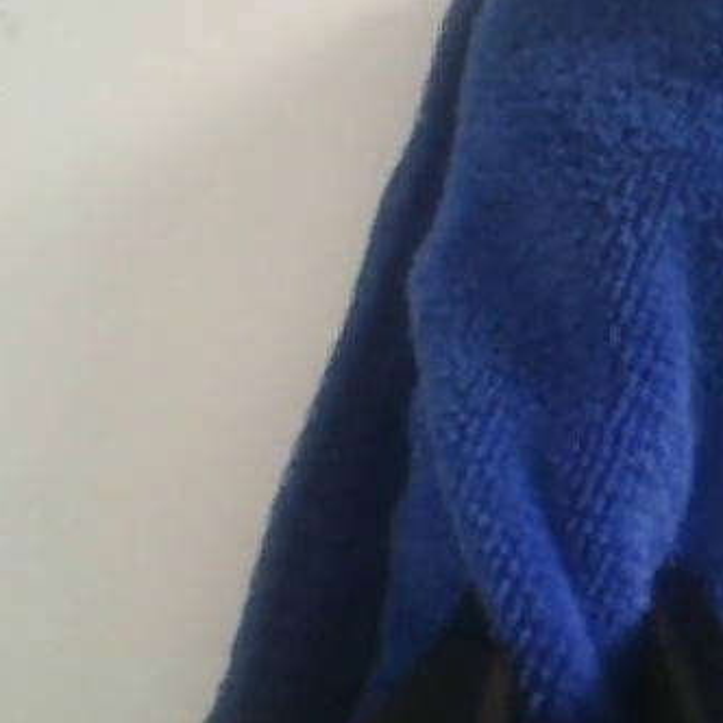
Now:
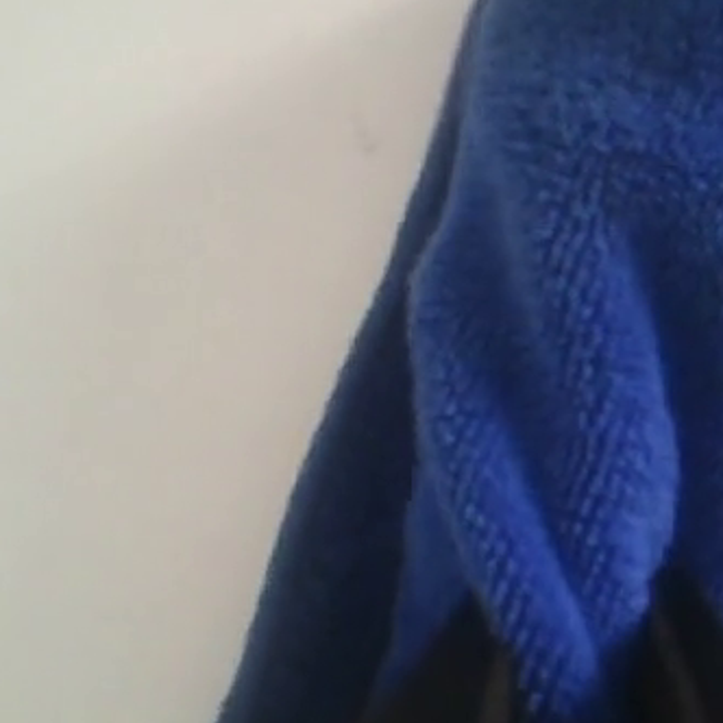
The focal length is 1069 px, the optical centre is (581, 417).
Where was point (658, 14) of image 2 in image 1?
moved
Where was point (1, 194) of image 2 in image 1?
out of view
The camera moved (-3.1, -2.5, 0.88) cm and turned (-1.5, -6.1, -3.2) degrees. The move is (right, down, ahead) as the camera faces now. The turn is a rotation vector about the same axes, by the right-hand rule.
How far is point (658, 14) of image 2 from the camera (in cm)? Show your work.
In image 1: it moved, so can't triangulate
Depth by eye ≈ 11.6 cm
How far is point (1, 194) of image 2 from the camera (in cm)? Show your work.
In image 1: out of view, so can't triangulate
Depth by eye ≈ 17.4 cm
